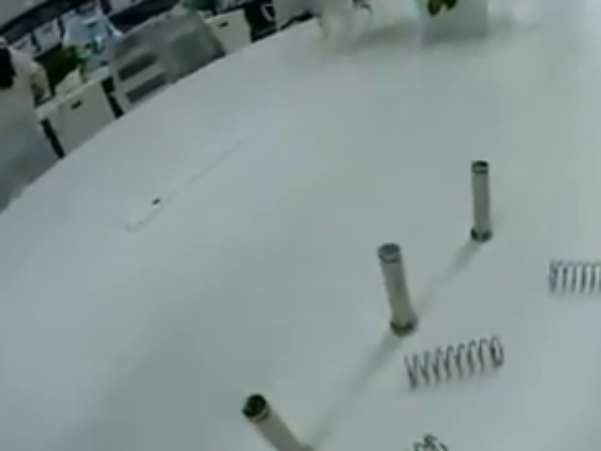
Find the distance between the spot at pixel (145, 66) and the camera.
Around 2.613 m.

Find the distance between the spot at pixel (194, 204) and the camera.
Around 0.460 m.

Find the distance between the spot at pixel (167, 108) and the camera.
Around 0.890 m.

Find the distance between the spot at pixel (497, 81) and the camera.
Around 0.526 m.

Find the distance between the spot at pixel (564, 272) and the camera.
Around 0.236 m.

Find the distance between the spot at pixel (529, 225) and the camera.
Around 0.283 m.

